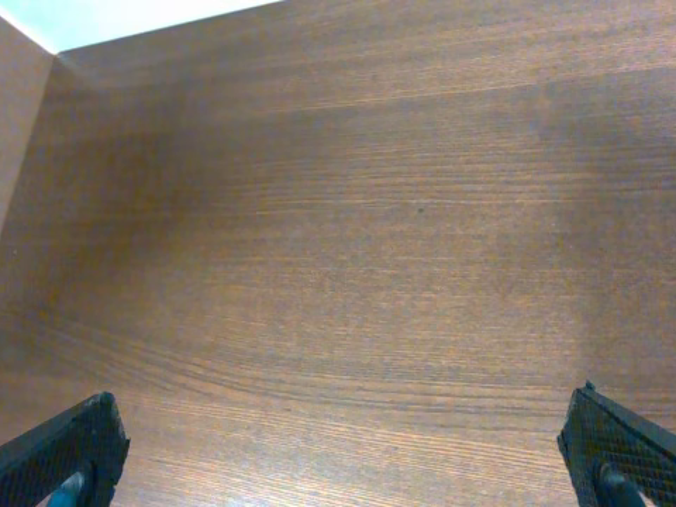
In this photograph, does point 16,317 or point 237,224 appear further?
point 16,317

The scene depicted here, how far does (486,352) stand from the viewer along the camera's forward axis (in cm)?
32.9

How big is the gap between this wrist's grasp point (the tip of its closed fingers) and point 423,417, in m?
0.261

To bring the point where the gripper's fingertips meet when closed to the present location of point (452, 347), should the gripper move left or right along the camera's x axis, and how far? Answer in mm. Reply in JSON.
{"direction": "right", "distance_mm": 85}

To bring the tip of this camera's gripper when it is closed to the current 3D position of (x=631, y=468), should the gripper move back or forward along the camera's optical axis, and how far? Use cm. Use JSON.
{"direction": "back", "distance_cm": 2.2}

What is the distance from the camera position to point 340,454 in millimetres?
348

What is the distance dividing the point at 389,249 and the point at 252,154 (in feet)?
0.594

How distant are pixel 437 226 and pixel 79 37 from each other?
0.549 meters

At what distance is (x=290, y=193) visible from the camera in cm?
43.2

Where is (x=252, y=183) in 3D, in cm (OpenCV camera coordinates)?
(-8.3, -6.9, 45.2)

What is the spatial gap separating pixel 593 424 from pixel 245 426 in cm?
34.3

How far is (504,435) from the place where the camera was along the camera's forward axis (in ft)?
1.018

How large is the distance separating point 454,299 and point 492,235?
2.26 inches

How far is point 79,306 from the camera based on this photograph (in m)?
0.493

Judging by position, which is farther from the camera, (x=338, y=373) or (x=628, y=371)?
(x=338, y=373)

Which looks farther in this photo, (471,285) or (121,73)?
(121,73)

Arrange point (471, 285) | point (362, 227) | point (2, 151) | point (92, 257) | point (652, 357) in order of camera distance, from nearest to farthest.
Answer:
point (652, 357) → point (471, 285) → point (362, 227) → point (92, 257) → point (2, 151)

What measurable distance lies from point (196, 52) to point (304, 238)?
0.289m

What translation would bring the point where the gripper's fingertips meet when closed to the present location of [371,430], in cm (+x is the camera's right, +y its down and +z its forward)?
(2.4, 10.0, 24.9)

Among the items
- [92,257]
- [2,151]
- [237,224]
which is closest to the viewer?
[237,224]

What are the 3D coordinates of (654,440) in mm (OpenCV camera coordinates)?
(49, 29, 69)

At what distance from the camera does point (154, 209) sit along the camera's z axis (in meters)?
0.491

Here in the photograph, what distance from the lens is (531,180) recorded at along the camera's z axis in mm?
352

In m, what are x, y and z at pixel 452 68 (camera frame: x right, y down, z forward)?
(0.103, -0.166, 0.406)

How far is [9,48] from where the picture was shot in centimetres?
57.9

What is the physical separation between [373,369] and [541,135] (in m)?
0.228

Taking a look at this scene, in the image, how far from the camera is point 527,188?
0.352 metres
